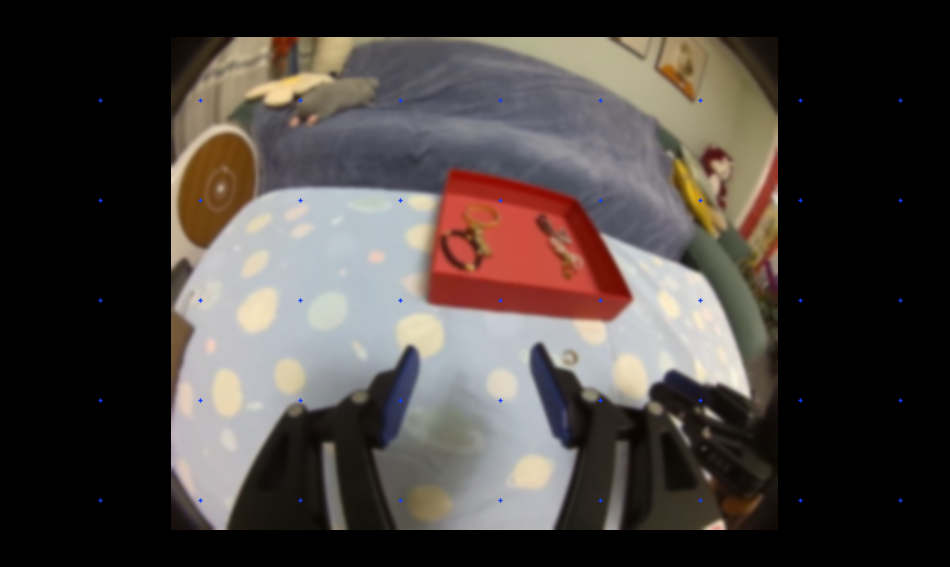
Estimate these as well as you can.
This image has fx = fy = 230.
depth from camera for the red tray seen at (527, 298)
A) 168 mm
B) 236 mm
B)

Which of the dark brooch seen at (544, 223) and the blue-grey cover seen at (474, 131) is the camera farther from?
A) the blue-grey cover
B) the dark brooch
A)

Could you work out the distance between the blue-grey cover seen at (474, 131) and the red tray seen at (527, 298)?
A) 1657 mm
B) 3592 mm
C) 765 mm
C)

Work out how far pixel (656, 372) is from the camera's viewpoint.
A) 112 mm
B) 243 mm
B)

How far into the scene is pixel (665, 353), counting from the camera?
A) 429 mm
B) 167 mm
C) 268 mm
C)

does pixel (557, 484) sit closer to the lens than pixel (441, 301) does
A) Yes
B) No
A)

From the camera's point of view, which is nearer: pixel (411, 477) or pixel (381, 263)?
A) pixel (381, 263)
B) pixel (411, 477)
B)

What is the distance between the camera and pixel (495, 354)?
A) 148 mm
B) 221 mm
B)

